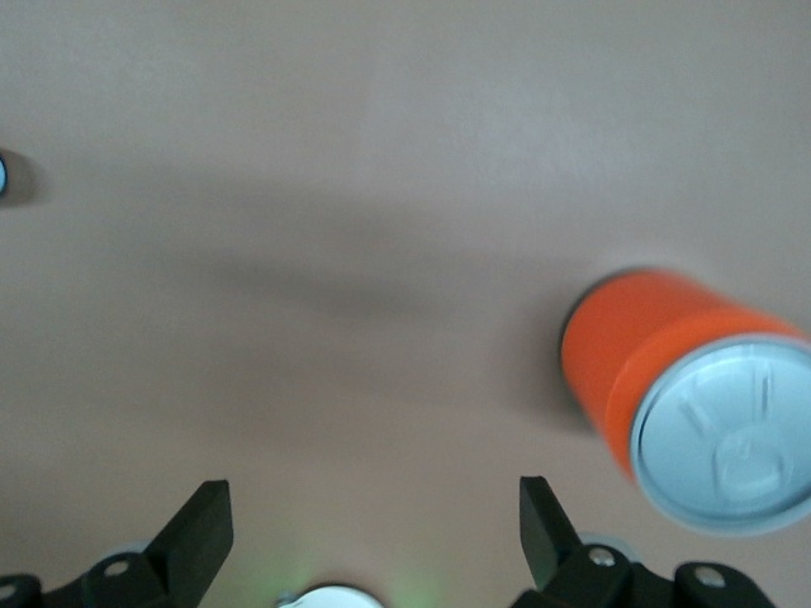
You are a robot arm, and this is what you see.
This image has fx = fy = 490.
Q: Say whether the arm needs to shift left or right to align with the orange can at (x=691, y=379). Tell me briefly.
A: Easy: right.
Q: What's the forward offset of the orange can at (x=691, y=379) from the fingertips along the tool axis? Tell me briefly.
A: Something like 0.190 metres.
